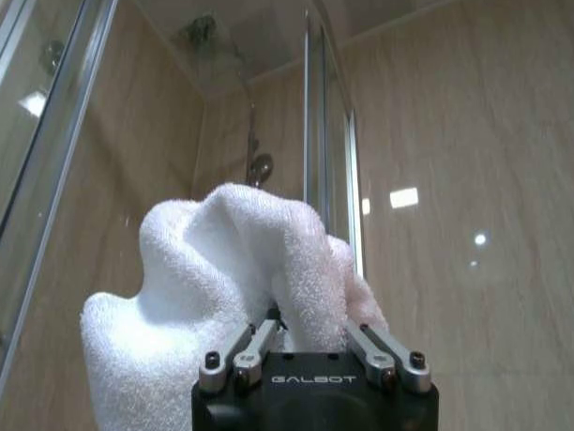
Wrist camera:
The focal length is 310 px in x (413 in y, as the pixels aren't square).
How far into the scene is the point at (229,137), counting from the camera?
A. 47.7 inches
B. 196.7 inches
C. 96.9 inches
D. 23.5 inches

A

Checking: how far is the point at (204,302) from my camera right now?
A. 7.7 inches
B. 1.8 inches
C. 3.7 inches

A

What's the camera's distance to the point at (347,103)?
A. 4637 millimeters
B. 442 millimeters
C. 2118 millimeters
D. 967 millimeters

D

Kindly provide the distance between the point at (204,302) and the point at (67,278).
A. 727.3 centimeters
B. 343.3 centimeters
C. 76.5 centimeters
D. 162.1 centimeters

C

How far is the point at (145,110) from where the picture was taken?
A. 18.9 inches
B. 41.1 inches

B

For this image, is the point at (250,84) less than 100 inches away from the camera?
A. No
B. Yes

B

